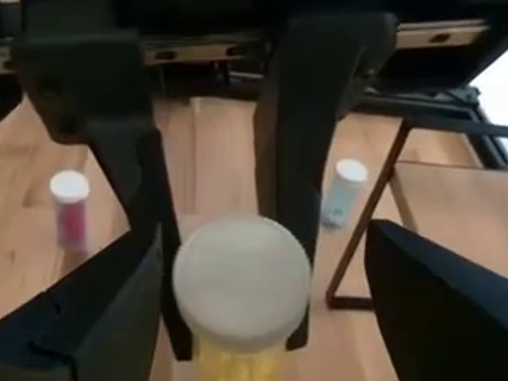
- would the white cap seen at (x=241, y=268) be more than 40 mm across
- No.
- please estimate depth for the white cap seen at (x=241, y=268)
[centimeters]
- 9.7 cm.
